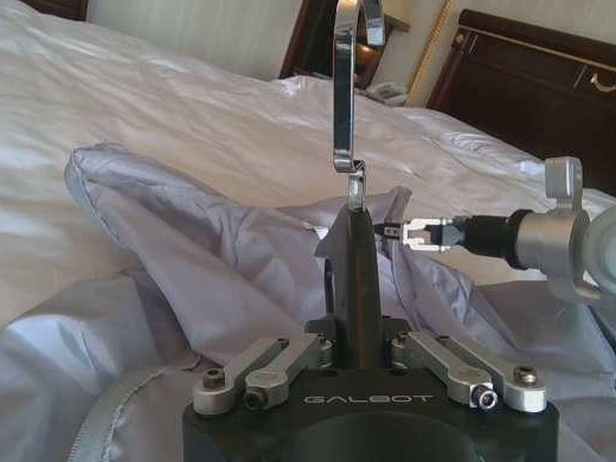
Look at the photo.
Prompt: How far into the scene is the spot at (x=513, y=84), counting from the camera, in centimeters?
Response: 214.7 cm

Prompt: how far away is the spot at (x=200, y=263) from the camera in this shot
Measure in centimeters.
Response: 36.0 cm

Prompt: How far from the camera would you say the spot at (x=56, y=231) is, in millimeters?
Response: 448 mm

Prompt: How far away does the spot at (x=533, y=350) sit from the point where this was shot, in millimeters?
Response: 540 mm

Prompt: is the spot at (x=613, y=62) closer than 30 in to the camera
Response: no

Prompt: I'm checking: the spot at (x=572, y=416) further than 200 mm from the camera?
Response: yes

